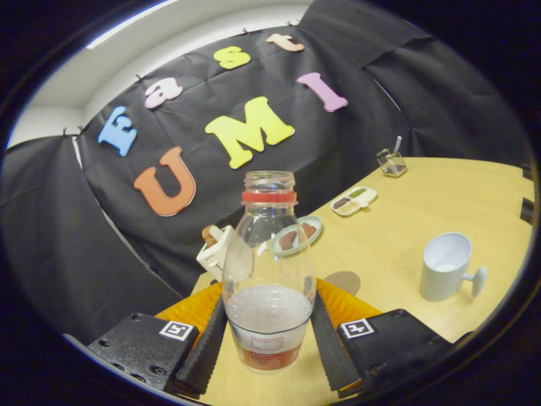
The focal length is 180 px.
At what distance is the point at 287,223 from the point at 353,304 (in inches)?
2.91

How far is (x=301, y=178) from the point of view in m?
0.826

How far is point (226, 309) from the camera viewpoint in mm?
95

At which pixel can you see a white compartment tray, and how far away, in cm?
[353, 201], 65.2 cm

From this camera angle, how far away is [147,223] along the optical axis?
779mm

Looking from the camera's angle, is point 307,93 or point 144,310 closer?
point 144,310

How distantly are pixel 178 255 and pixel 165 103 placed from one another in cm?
93.4

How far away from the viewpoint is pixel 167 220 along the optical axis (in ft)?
2.616

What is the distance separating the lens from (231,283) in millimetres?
94

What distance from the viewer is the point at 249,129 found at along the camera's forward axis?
2.603ft

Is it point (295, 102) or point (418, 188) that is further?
point (295, 102)

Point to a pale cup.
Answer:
[445,267]

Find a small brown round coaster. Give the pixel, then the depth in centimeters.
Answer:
(343, 280), 32.9 centimeters

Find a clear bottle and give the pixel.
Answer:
(269, 265)

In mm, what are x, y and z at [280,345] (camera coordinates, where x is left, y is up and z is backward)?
(-8, -106, -86)

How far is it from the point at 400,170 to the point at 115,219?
4.541ft

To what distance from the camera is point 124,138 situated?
729 millimetres

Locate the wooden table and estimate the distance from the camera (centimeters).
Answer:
(408,225), 35.8 centimeters

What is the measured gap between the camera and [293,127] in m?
0.807

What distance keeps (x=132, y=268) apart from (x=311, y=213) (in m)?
0.933

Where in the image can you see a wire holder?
(391, 163)

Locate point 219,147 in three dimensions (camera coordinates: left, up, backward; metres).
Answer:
(0.231, 0.293, -0.789)
